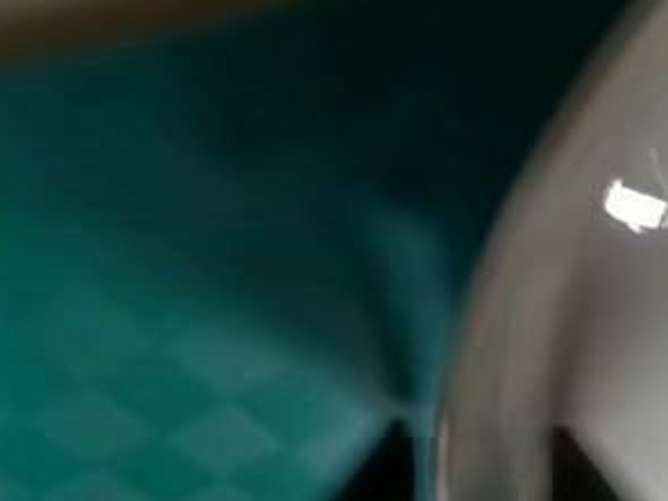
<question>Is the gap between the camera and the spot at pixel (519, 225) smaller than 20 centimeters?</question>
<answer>yes</answer>
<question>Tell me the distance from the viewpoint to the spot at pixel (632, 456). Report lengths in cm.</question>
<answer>10.1 centimeters.</answer>
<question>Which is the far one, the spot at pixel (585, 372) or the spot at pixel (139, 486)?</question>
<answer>That's the spot at pixel (139, 486).</answer>
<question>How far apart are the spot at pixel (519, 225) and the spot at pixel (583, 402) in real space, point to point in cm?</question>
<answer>My estimate is 2.9 centimeters.</answer>
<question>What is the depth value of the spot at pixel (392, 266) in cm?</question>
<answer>Close to 8.8 centimeters.</answer>
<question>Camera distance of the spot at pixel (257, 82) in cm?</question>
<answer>Depth: 7.8 centimeters.</answer>
